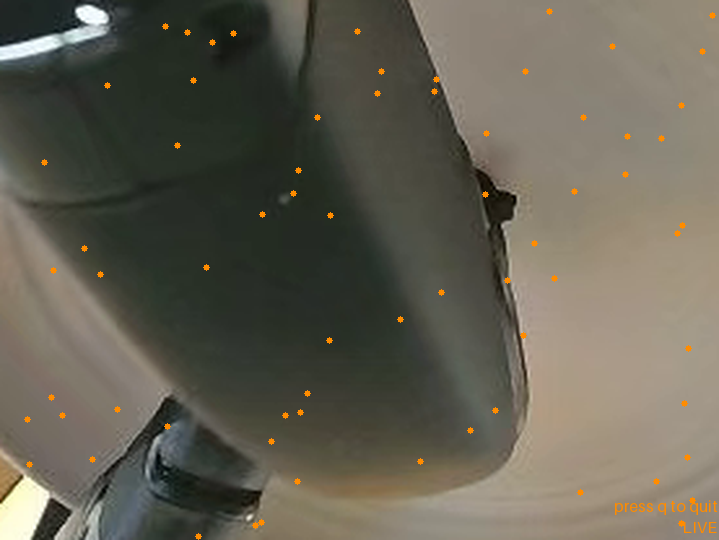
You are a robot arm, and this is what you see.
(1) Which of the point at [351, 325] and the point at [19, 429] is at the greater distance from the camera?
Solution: the point at [19, 429]
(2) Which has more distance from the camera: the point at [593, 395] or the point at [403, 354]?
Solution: the point at [593, 395]
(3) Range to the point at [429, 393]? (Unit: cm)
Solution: 7.7 cm
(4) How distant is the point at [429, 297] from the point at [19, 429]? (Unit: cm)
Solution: 13.1 cm
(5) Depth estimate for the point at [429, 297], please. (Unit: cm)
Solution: 7.1 cm
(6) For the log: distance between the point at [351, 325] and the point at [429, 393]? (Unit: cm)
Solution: 1.2 cm
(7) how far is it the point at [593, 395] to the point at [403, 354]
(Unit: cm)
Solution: 10.2 cm
